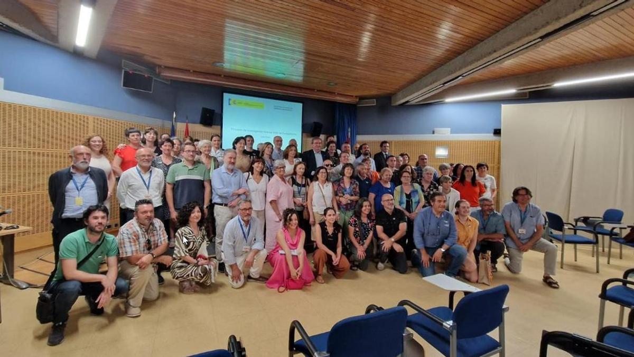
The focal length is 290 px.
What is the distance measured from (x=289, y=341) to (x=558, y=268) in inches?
197

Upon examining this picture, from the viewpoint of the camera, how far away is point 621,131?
20.7 ft

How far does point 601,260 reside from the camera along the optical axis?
5156mm

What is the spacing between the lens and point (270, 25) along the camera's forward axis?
441 cm

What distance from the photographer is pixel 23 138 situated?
15.1ft

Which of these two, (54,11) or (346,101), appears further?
(346,101)

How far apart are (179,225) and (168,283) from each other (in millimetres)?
747

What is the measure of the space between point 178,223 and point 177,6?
9.48 feet

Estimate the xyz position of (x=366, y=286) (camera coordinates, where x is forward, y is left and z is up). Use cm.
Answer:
(381, -65, -141)

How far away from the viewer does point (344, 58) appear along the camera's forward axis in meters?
5.82

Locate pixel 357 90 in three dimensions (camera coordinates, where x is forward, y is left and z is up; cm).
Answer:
(848, -119, 255)

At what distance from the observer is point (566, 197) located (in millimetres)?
6926

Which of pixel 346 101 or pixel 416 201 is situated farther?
pixel 346 101

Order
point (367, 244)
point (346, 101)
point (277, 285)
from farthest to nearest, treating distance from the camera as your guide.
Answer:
point (346, 101) → point (367, 244) → point (277, 285)

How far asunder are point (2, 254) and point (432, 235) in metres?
5.37

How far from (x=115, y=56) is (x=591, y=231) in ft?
31.1

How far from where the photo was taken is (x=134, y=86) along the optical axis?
20.7ft

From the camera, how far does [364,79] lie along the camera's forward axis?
7324 mm

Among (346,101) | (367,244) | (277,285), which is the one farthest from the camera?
(346,101)

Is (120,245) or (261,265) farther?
(261,265)

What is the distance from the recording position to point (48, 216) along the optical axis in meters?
4.99

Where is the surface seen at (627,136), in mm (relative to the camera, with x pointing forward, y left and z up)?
(6262, -6656, 895)

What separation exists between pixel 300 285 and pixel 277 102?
599 centimetres
